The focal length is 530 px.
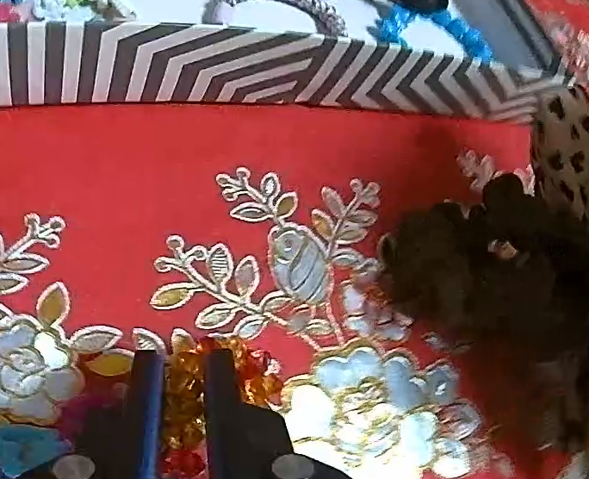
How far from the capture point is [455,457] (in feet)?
0.515

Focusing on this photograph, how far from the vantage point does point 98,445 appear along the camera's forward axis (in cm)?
8.1

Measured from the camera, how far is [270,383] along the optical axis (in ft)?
0.459

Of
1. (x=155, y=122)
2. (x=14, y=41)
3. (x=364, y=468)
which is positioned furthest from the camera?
(x=155, y=122)

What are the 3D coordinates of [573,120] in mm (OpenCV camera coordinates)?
(104, -42, 172)

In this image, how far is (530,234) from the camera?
0.165 metres

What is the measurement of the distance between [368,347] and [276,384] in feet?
0.112

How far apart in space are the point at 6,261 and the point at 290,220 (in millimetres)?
87

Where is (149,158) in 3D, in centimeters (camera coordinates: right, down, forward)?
(-4.4, -2.5, 15.8)

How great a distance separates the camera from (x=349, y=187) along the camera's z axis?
185mm

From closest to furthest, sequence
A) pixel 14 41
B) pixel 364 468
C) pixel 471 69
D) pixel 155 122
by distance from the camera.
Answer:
pixel 14 41 < pixel 364 468 < pixel 155 122 < pixel 471 69

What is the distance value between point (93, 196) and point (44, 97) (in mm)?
36

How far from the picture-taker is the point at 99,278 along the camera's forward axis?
136 mm

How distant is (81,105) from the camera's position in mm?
155

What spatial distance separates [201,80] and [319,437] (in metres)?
0.112

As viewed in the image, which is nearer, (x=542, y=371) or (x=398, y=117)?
(x=542, y=371)

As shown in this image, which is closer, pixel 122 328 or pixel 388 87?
pixel 122 328

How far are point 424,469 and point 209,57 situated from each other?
0.141m

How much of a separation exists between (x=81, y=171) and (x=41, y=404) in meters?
0.070

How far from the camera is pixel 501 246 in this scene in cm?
17.4

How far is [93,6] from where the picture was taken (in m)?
0.173

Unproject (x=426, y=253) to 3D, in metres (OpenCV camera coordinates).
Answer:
(0.042, 0.005, 0.166)

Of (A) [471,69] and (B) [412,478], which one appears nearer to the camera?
(B) [412,478]
